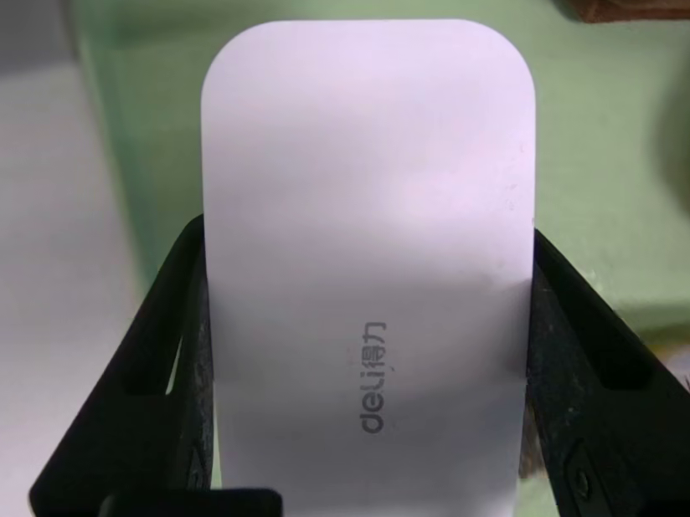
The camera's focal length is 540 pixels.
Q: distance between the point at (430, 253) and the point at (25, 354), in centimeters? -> roughly 15.7 cm
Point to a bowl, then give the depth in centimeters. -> I'd need a view that shows the bowl, and this one doesn't.
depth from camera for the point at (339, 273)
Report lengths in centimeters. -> roughly 11.0 cm
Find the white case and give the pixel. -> (368, 195)
